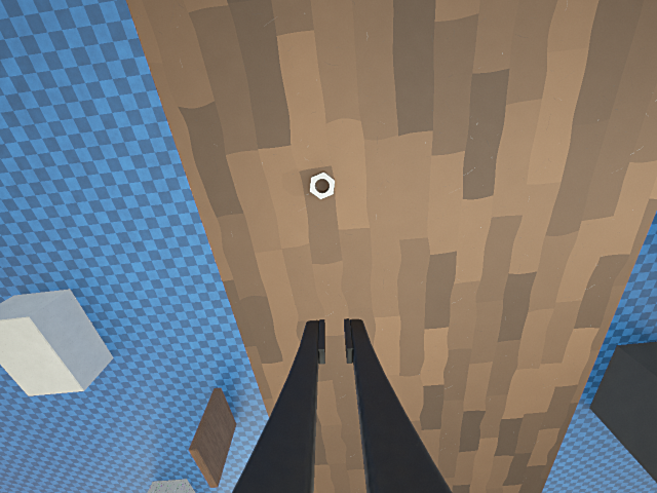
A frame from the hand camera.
depth excess of the point at (50, 30) over the point at (421, 5): 64.2 cm
farther from lens, the point at (180, 264) or the point at (403, 85): the point at (180, 264)
straight-line distance the nut near (318, 191) to the point at (403, 85): 16.9 cm
